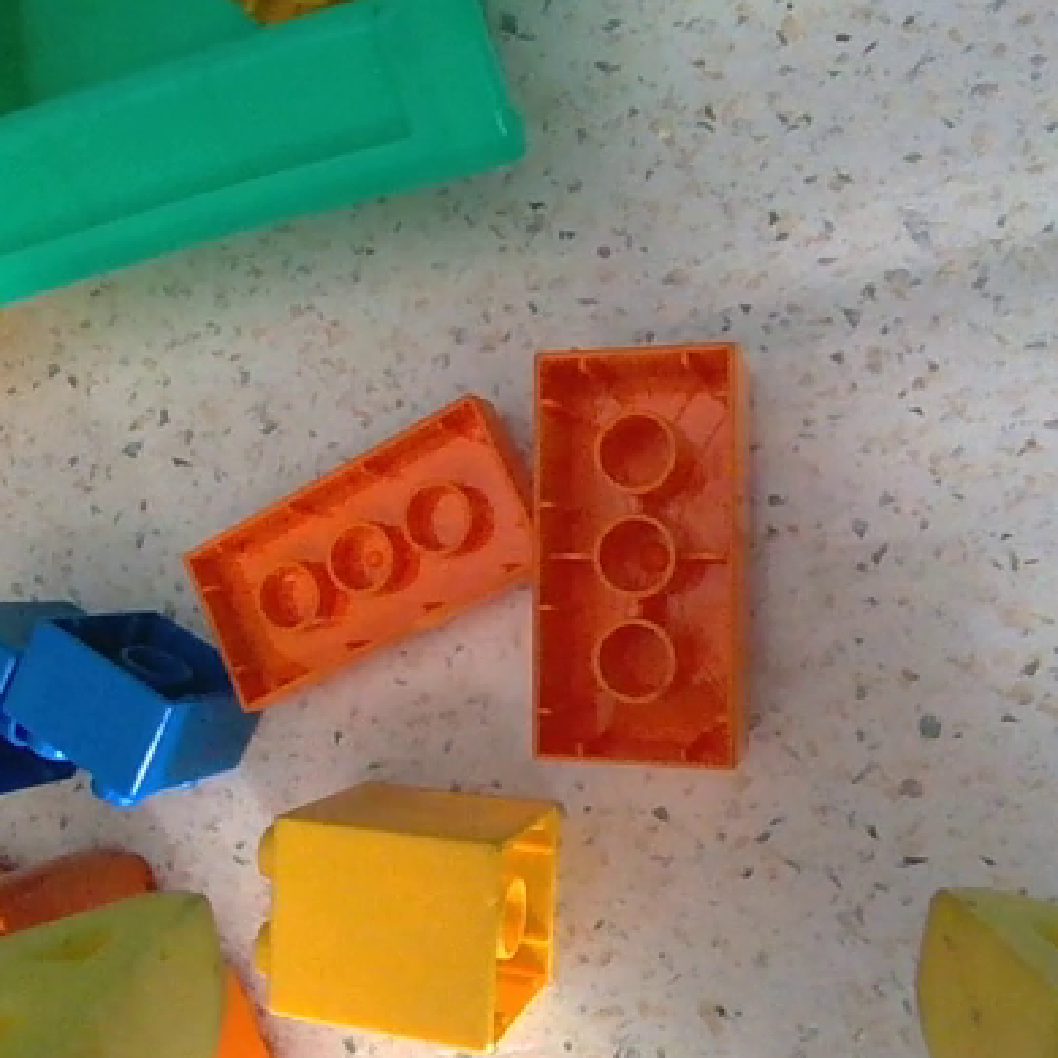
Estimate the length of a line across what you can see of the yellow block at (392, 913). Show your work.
Real size ≈ 5.0 cm
Edges: (270, 900), (556, 931)
Size in pixels = √((556 - 270)² + (931 - 900)²) = 288 px
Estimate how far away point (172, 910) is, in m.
0.085
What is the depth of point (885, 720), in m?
0.172
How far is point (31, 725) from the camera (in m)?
0.183
